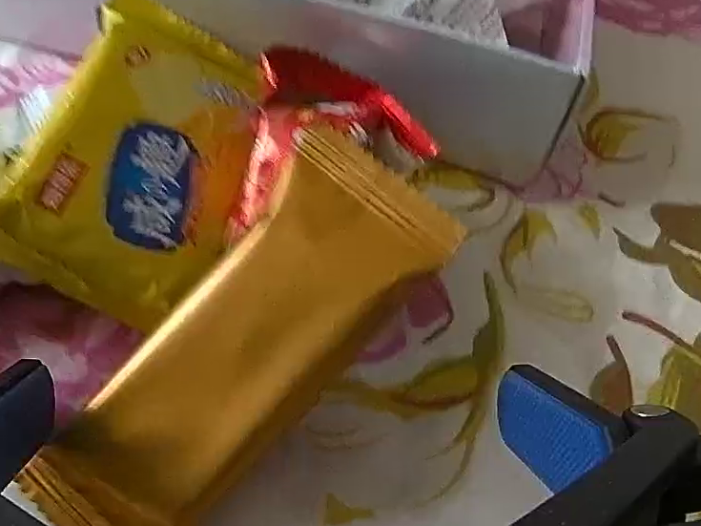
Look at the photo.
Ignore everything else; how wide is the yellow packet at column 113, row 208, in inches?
Close to 1.9 in.
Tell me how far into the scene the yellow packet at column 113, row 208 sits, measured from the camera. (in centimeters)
15.6 cm from the camera.
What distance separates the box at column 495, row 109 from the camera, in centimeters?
Its depth is about 18.4 cm.
